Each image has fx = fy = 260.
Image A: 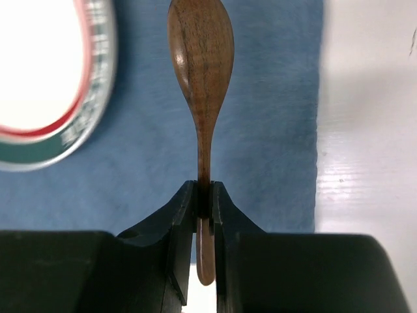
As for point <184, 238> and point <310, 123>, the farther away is point <310, 123>.
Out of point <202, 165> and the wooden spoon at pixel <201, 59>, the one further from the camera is point <202, 165>.
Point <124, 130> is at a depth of 7.7 inches.
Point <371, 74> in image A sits 6.2 inches from the camera.
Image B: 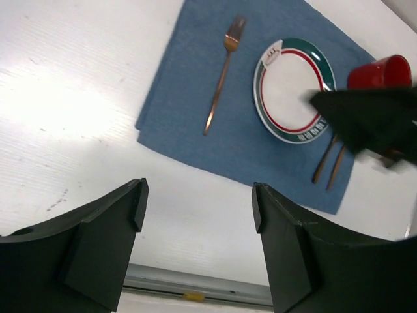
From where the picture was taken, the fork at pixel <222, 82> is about 17.4 inches away.
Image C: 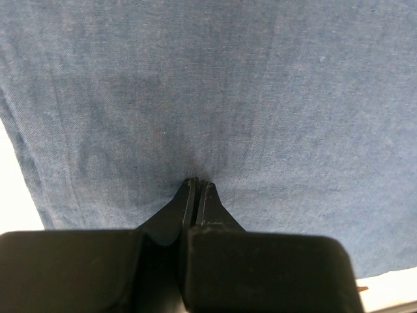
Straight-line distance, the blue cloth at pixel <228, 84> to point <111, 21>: 2.0 inches.
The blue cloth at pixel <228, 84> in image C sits 4.5 inches from the camera.
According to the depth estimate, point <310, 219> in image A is 7.5 inches from the camera.
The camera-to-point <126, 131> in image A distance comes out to 7.7 inches.
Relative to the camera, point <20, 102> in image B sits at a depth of 13.4 inches.
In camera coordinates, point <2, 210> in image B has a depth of 13.5 inches.
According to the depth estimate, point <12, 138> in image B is 13.4 inches from the camera.
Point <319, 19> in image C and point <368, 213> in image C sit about 6.5 inches from each other.
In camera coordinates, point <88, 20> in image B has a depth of 14.3 inches.
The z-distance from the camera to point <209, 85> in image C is 4.4 inches.
